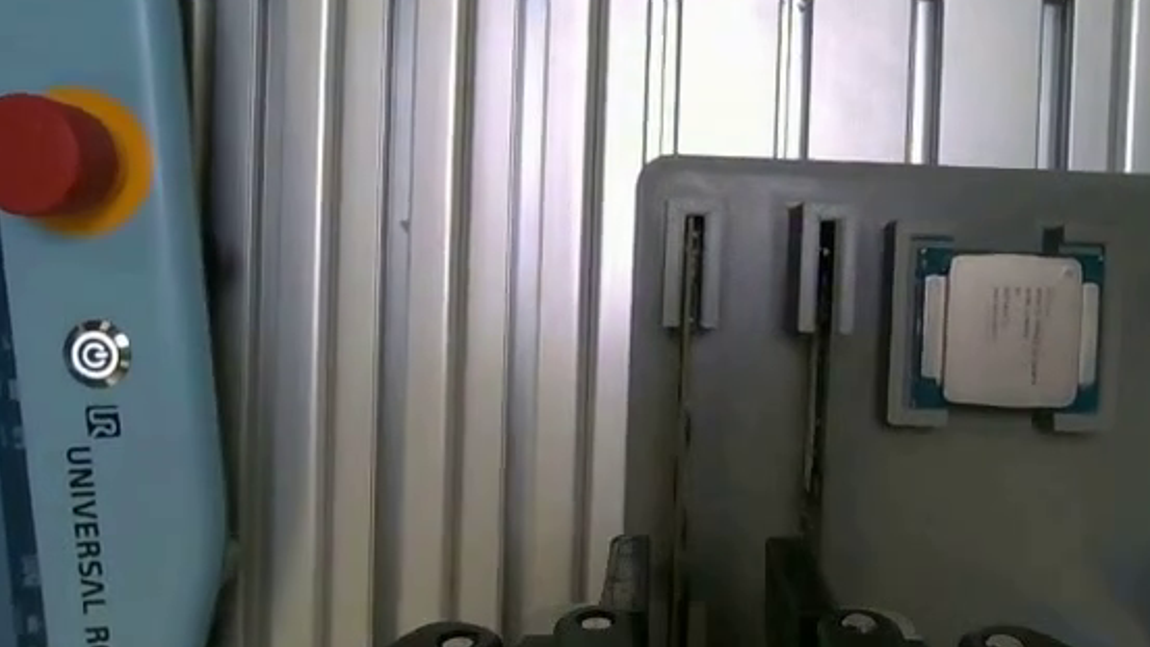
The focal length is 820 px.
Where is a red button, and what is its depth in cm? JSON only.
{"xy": [50, 154], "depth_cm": 18.9}
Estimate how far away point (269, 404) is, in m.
0.249
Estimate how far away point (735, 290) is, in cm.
24.1
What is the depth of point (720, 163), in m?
0.242
